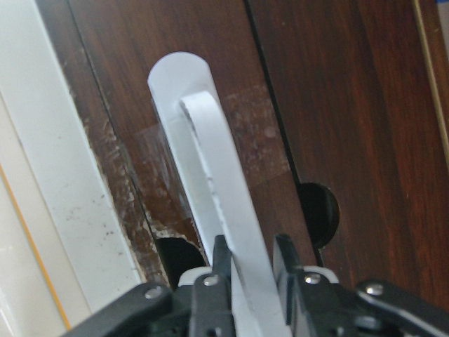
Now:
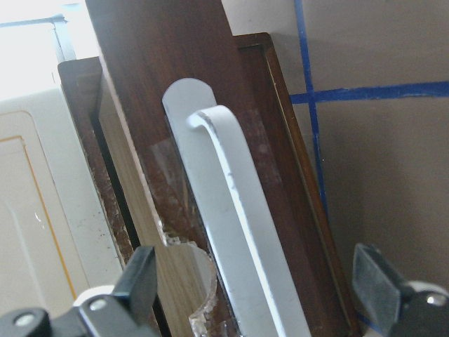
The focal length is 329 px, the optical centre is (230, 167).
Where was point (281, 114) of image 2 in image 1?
[418, 20]
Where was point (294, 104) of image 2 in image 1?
[443, 3]
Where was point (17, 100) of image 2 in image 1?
out of view
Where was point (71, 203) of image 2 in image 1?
[54, 180]
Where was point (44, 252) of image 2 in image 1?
[16, 261]
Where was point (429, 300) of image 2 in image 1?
on the gripper
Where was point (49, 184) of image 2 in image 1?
[13, 149]
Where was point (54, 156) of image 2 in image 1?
[17, 99]
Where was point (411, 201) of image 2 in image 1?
out of view
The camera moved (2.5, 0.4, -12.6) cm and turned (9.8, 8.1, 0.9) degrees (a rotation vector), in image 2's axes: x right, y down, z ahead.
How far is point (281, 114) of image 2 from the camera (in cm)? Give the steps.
Same point in image 1: (418, 20)
Lens distortion: small
With the camera's turn undone = (418, 20) rotated by (-9.8, -8.1, -0.9) degrees = (350, 88)
Shift in x = 350 - 281 = 69 px
Pixels from centre = 350 - 230 = 120 px
Depth = (focal length * move right - pixels from centre * move ahead) / shift = (329 * 2.5 - 120 * (-12.6)) / 69 = (822.5 - (-1512)) / 69 = 2334.5 / 69 = 33.8 cm
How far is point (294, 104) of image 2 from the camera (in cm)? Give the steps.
Same point in image 1: (443, 3)
Lens distortion: small
With the camera's turn undone = (443, 3) rotated by (-9.8, -8.1, -0.9) degrees = (370, 75)
Shift in x = 370 - 294 = 76 px
Pixels from centre = 370 - 230 = 140 px
Depth = (focal length * move right - pixels from centre * move ahead) / shift = (329 * 2.5 - 140 * (-12.6)) / 76 = (822.5 - (-1764)) / 76 = 2586.5 / 76 = 34.0 cm
